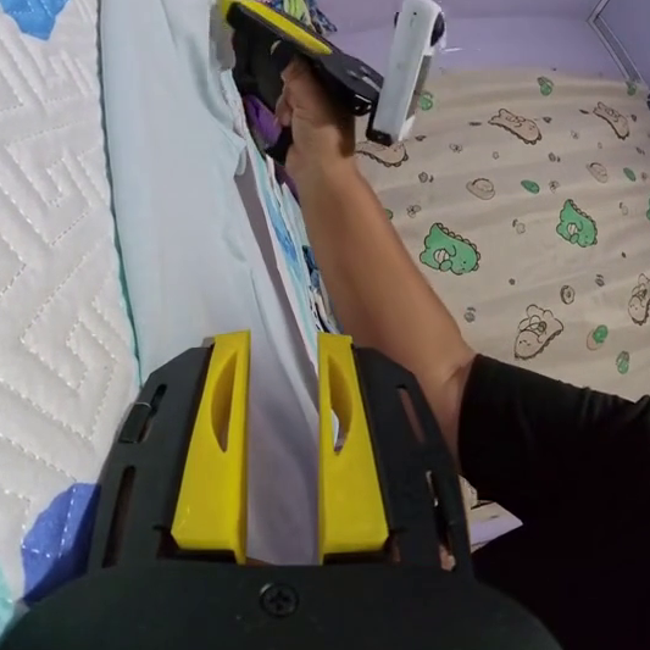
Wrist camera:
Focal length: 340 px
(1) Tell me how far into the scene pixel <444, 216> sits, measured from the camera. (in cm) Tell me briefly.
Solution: The camera is separated from pixel <444, 216> by 148.8 cm.
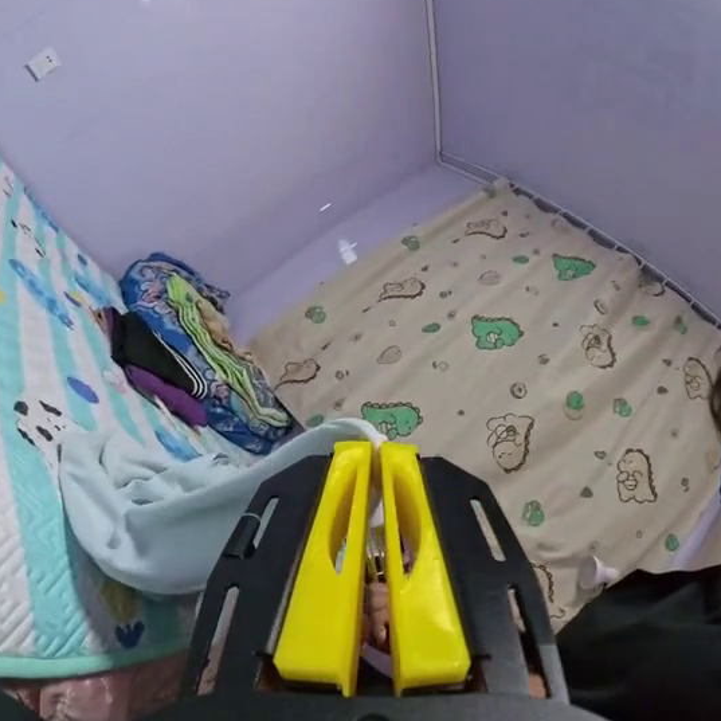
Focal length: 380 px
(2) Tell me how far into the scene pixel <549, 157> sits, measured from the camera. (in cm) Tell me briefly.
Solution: The camera is separated from pixel <549, 157> by 224.3 cm.
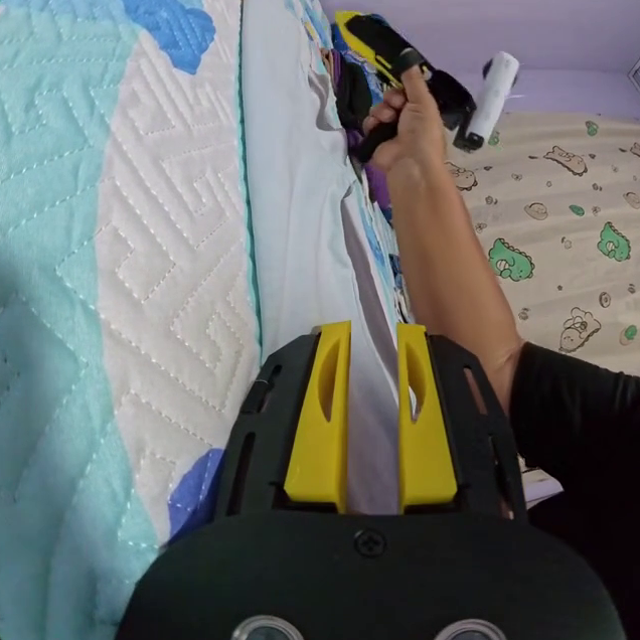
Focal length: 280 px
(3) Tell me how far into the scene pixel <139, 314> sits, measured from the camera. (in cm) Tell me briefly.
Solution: The camera is separated from pixel <139, 314> by 8.9 cm.
